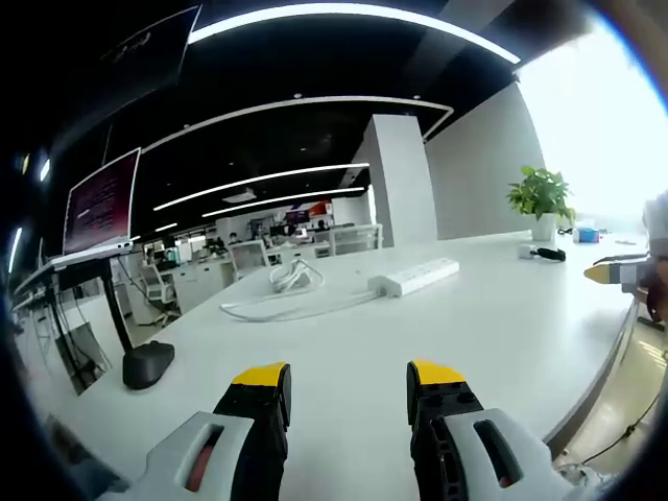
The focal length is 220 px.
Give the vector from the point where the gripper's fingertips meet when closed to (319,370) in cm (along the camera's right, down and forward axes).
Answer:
(-2.0, 5.4, 7.0)

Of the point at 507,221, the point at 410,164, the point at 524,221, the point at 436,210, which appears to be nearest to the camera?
the point at 524,221

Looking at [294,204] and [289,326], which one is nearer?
[289,326]

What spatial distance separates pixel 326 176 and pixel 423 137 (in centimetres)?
247.0

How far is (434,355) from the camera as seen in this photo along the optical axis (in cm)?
18.8

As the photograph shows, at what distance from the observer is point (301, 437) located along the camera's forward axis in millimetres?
113

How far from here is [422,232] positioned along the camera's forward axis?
2990 millimetres

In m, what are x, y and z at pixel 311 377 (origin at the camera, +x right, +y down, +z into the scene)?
(-0.030, 0.107, 0.184)

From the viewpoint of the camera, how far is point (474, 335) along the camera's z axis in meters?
0.20

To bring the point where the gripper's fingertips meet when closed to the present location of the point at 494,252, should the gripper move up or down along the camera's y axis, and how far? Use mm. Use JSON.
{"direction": "up", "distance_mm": 83}

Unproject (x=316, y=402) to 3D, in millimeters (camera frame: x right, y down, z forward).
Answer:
(-21, 112, 150)

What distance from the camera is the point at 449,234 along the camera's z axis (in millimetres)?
3431

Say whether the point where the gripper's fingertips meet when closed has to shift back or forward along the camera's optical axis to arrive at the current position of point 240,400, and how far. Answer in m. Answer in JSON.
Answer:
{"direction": "back", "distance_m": 0.059}

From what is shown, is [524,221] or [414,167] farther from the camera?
[414,167]

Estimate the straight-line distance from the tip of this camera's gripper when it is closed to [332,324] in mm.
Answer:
173

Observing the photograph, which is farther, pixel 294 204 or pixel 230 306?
pixel 294 204

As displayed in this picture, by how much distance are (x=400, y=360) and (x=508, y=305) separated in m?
0.19

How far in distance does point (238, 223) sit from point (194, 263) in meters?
2.56

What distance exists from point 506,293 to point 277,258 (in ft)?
8.43

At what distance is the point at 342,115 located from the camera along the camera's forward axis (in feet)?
9.46

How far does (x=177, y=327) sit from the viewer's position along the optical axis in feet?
1.03

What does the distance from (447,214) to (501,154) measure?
155.7cm

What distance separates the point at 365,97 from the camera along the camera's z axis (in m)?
2.38

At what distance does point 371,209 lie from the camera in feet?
16.67

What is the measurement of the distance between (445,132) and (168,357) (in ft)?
13.04

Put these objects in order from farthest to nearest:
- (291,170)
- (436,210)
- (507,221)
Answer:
(291,170) → (436,210) → (507,221)

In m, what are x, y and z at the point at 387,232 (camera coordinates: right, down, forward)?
(0.634, -0.424, 3.108)
